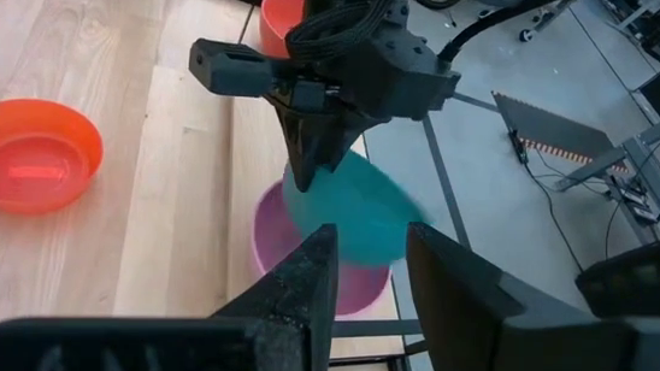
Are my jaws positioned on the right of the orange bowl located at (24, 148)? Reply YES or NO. YES
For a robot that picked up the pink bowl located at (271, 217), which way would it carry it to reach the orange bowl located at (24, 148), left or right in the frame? left
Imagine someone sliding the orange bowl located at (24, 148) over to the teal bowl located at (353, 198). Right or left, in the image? right
